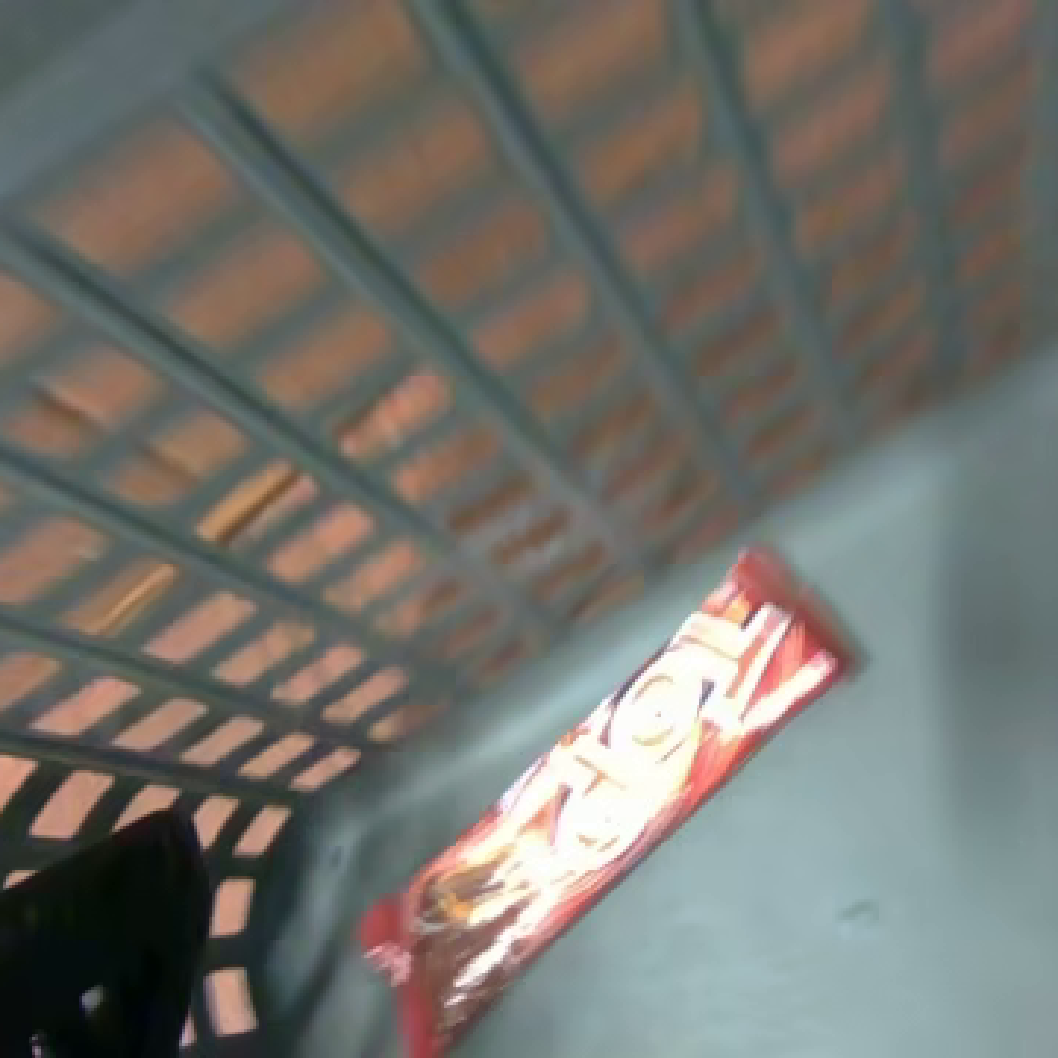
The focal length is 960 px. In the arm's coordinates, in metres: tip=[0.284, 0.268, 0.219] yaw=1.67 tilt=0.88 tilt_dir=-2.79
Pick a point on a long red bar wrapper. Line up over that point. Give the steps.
Long red bar wrapper: at (633, 768)
Spot straight below the gripper: (840, 904)
Gap right in the picture ≈ -0.061 m
Gap up in the picture ≈ 0.040 m
Picture right, in the arm's axes = (cos(yaw), sin(yaw)) = (cos(1.67), sin(1.67)) = (-0.099, 0.995)
Picture up, in the arm's axes = (-sin(yaw), cos(yaw)) = (-0.995, -0.099)
Move = gap right * picture right + gap up * picture up = -0.061 * (-0.099, 0.995) + 0.040 * (-0.995, -0.099) = (-0.034, -0.065) m
Target = tip + move = (0.284, 0.268) + (-0.034, -0.065) = (0.250, 0.203) m
Distance to move = sqrt((-0.034)^2 + (-0.065)^2) = 0.073 m
Already lined up (within 0.02 m)? 0.073 >= 0.02, so no
